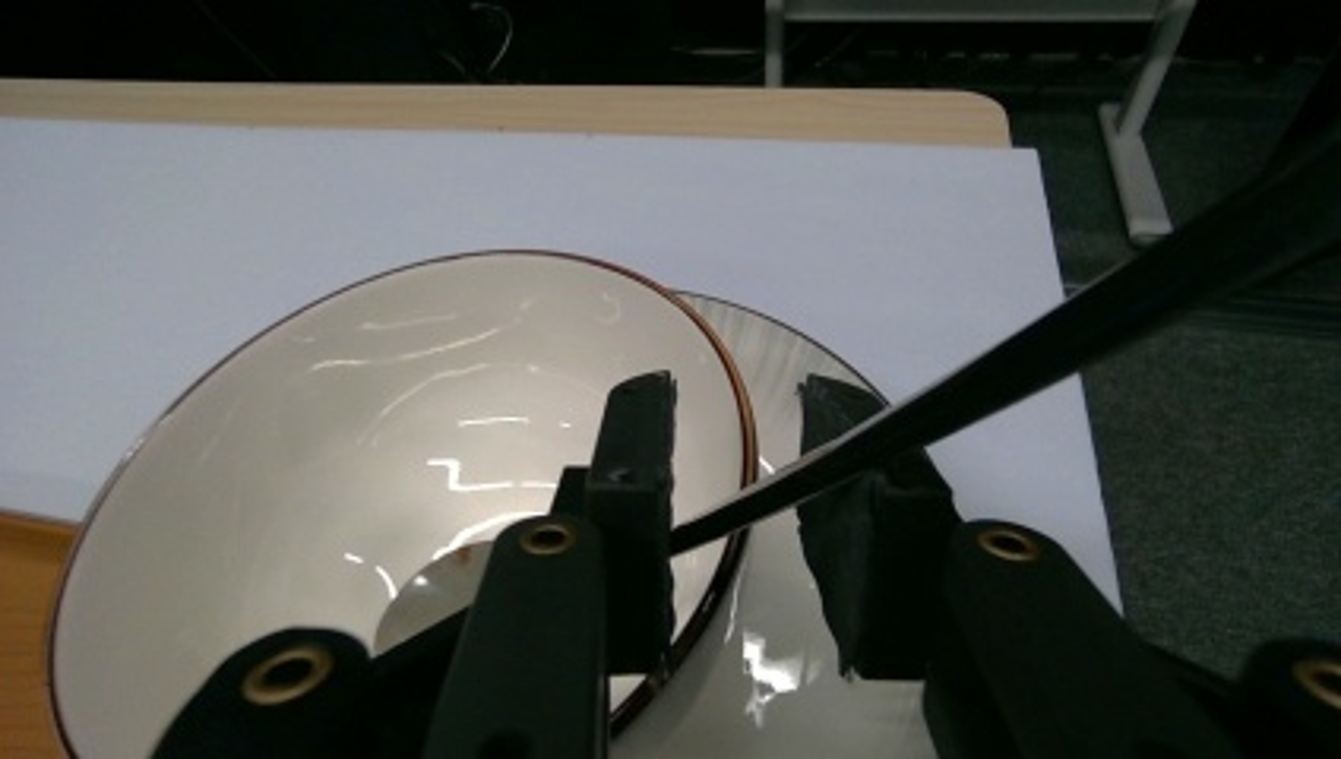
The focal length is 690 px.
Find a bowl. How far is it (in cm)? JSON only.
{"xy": [377, 434], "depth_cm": 15.7}
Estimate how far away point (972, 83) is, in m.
1.622
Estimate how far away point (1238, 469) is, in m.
0.907
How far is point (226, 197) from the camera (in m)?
0.325
